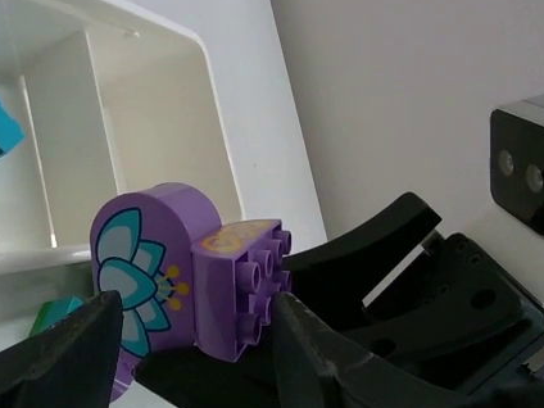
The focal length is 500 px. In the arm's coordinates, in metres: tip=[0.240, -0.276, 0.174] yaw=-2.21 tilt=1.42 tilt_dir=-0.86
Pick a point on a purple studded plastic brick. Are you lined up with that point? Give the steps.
Purple studded plastic brick: at (238, 259)
Where the gripper would land, going straight down: (202, 301)
Offset right in the image ≈ 0.003 m
Offset up in the image ≈ 0.011 m
Image right, in the arm's axes = (cos(yaw), sin(yaw)) = (cos(-2.21), sin(-2.21)) = (-0.597, -0.803)
Image up, in the arm's axes = (-sin(yaw), cos(yaw)) = (0.803, -0.597)
Move = offset right × image right + offset up × image up = 0.003 × (-0.597, -0.803) + 0.011 × (0.803, -0.597) = (0.007, -0.009) m
Target = tip + move = (0.240, -0.276) + (0.007, -0.009) = (0.247, -0.285) m
Distance to move = √(0.007² + (-0.009)²) = 0.011 m
Lined up (within 0.02 m)? 0.011 < 0.02, so yes
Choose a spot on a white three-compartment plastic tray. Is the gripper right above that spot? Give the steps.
White three-compartment plastic tray: at (75, 34)
Where the gripper would land, going straight down: (202, 301)
Offset right in the image ≈ 0.013 m, ignoring height (the point only appears left of the landing spot because of the viewpoint)
Offset up in the image ≈ 0.185 m
Image right, in the arm's axes = (cos(yaw), sin(yaw)) = (cos(-2.21), sin(-2.21)) = (-0.597, -0.803)
Image up, in the arm's axes = (-sin(yaw), cos(yaw)) = (0.803, -0.597)
Move = offset right × image right + offset up × image up = 0.013 × (-0.597, -0.803) + 0.185 × (0.803, -0.597) = (0.141, -0.121) m
Target = tip + move = (0.240, -0.276) + (0.141, -0.121) = (0.381, -0.397) m
Distance to move = √(0.141² + (-0.121)²) = 0.186 m
Lined up (within 0.02 m)? 0.186 ≥ 0.02, so no
